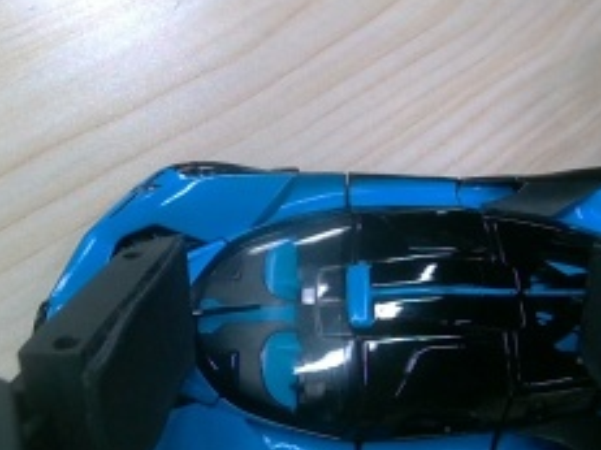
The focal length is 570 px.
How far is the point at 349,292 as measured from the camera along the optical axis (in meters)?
0.089

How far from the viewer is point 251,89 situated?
0.534 ft

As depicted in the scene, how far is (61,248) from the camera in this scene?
13.9 centimetres

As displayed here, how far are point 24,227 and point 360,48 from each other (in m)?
0.106

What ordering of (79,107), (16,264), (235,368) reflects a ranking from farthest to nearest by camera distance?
(79,107) → (16,264) → (235,368)

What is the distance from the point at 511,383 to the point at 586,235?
29 mm

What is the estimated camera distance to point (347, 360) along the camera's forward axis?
8.5 centimetres

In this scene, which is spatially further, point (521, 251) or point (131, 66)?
point (131, 66)

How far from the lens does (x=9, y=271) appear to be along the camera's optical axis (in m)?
0.136

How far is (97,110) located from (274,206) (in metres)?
0.080

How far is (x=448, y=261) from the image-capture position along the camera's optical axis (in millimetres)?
90

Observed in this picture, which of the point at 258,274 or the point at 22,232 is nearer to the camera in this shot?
the point at 258,274

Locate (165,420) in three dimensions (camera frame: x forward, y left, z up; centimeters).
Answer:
(8.1, 1.9, -2.8)

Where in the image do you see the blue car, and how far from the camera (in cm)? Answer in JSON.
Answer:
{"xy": [394, 326], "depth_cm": 8.5}

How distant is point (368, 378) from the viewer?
85 millimetres

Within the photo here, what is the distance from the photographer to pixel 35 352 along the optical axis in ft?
0.210

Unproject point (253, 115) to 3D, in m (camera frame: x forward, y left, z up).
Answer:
(0.159, 0.013, 0.030)

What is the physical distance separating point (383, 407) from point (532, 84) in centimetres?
12.3
